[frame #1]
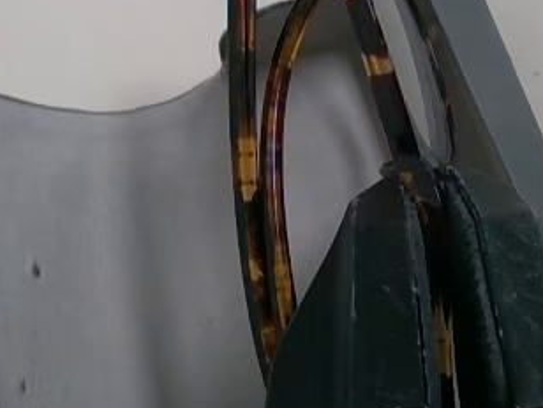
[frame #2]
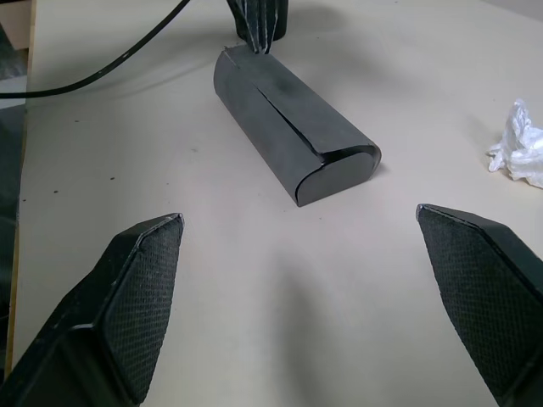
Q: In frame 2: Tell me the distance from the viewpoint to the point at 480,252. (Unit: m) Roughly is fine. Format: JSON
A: {"value_m": 0.07}
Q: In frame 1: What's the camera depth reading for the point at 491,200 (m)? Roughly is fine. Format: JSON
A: {"value_m": 0.08}
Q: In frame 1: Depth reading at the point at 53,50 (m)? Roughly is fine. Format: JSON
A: {"value_m": 0.17}
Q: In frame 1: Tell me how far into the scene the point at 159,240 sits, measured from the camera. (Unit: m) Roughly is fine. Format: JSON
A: {"value_m": 0.15}
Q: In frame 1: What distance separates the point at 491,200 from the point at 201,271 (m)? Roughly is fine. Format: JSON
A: {"value_m": 0.09}
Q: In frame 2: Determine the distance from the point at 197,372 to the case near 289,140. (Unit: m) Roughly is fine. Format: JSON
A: {"value_m": 0.14}
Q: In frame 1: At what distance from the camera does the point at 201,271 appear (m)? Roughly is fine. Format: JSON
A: {"value_m": 0.15}
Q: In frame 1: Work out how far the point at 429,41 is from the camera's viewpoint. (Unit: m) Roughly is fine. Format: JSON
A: {"value_m": 0.13}
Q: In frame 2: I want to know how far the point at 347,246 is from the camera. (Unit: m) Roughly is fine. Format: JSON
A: {"value_m": 0.19}
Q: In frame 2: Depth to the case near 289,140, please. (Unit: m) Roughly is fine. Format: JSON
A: {"value_m": 0.21}
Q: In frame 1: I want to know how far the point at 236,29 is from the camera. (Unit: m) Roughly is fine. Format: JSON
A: {"value_m": 0.12}
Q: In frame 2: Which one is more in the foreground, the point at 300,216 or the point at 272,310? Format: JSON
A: {"value": "point at 272,310"}
